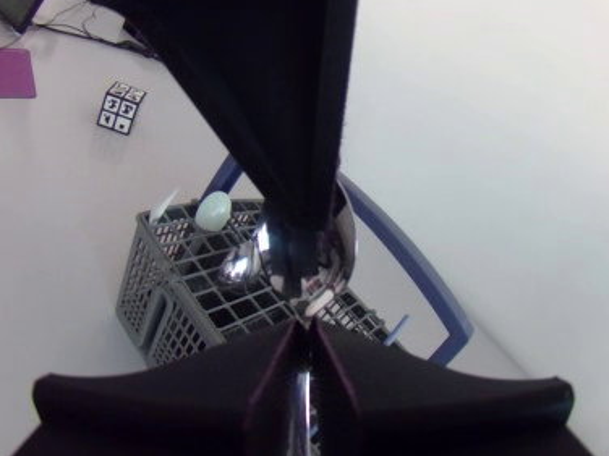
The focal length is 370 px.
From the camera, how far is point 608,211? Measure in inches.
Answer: 20.4 in
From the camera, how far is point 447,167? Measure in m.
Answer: 0.692 m
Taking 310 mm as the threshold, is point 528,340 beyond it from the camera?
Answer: yes
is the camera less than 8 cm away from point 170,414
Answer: yes
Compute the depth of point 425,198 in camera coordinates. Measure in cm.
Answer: 72.9 cm
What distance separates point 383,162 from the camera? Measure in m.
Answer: 0.766 m
